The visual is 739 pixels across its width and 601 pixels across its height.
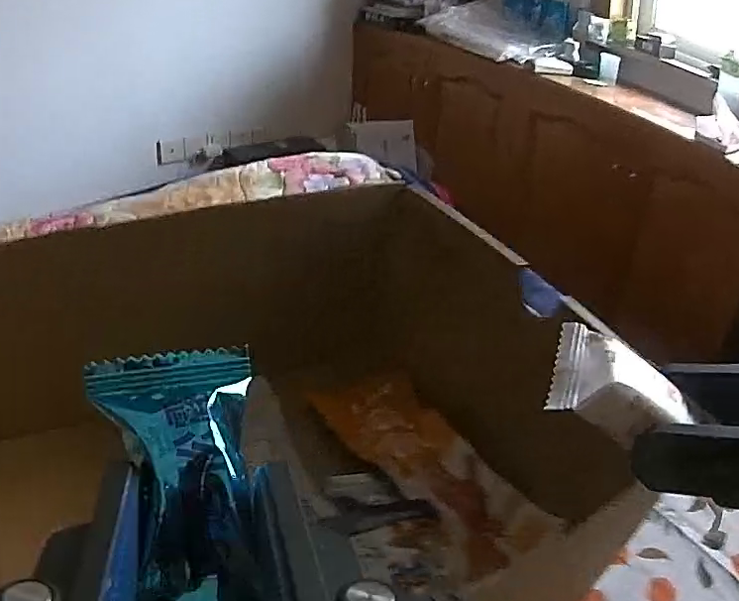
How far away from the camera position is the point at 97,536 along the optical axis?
0.085m

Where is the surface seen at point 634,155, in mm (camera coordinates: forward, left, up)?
(1360, -664, 345)

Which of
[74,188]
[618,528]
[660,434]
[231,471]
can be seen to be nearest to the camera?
[231,471]

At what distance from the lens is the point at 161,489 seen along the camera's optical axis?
4.26 inches

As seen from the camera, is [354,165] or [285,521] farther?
[354,165]

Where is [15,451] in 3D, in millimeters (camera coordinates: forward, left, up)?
(297, 199, -88)

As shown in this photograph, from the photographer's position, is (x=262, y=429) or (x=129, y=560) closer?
(x=129, y=560)

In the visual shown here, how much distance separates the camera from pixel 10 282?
0.262 meters

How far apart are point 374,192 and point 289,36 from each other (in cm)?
183.1

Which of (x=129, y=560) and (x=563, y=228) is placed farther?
(x=563, y=228)

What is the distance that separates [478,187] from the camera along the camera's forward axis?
1.847m

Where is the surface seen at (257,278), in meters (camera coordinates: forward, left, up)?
(0.344, 0.064, 0.013)

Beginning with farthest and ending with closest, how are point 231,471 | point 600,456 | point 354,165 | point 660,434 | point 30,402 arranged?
point 354,165, point 30,402, point 600,456, point 660,434, point 231,471

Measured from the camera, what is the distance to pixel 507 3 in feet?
5.972

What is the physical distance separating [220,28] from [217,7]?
0.073 metres

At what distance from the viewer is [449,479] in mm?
321

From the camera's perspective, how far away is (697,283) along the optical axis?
1304 millimetres

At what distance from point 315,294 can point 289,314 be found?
2.0 cm

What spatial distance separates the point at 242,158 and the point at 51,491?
6.062 feet

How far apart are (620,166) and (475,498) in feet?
4.296

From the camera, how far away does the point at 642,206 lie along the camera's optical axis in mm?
1387

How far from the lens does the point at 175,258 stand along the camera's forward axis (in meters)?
0.310

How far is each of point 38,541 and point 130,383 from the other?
19.7 cm
